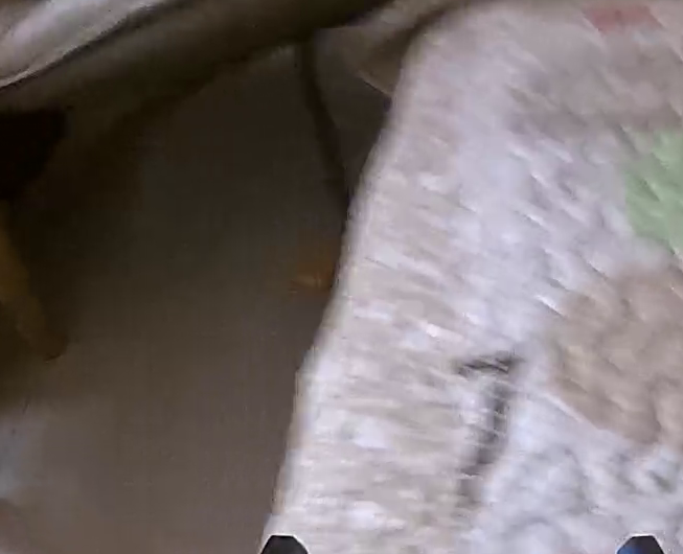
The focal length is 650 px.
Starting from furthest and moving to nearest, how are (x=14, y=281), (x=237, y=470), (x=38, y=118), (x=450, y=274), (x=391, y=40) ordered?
(x=38, y=118), (x=14, y=281), (x=237, y=470), (x=391, y=40), (x=450, y=274)

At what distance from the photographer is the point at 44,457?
0.661 meters

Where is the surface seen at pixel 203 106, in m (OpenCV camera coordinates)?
(-0.264, -0.322, 1.159)

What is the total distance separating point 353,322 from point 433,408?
75 mm

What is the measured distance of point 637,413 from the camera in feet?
0.580

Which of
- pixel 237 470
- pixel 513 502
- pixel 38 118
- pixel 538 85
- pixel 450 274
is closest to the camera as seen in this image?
pixel 513 502

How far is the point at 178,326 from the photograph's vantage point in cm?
75.3

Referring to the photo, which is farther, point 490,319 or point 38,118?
point 38,118

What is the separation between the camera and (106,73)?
1.612ft

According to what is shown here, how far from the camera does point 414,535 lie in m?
0.184

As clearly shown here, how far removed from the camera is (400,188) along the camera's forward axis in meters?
0.316

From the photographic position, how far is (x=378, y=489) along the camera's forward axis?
0.205 metres

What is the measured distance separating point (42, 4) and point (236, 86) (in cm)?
71.2

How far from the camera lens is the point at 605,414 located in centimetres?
18.1

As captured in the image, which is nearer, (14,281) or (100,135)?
(14,281)

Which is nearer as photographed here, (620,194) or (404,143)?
(620,194)

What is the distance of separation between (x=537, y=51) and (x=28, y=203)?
0.946 m

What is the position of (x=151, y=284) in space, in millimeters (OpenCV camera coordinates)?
(-251, 4, 821)

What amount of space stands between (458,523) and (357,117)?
2.768ft

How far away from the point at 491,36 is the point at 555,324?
0.236 metres

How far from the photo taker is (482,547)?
0.168m

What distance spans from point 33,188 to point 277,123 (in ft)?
1.481

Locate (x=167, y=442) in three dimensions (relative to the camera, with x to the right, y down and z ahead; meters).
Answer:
(-0.184, 0.164, 0.635)
